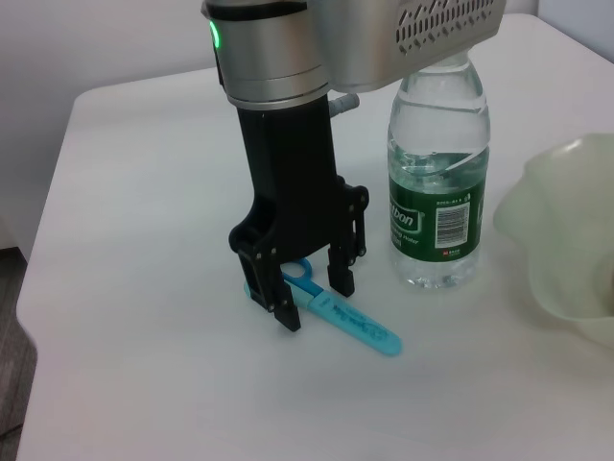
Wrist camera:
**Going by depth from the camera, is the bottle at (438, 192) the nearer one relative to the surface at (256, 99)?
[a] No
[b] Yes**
a

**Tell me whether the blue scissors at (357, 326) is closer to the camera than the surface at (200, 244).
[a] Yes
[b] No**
a

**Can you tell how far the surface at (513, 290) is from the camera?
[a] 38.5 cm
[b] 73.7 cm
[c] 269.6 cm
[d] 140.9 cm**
a

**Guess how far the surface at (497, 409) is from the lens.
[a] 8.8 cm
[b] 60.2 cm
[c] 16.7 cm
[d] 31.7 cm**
d

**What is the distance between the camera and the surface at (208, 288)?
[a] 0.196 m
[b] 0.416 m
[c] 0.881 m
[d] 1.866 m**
b

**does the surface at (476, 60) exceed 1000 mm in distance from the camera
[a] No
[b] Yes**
a

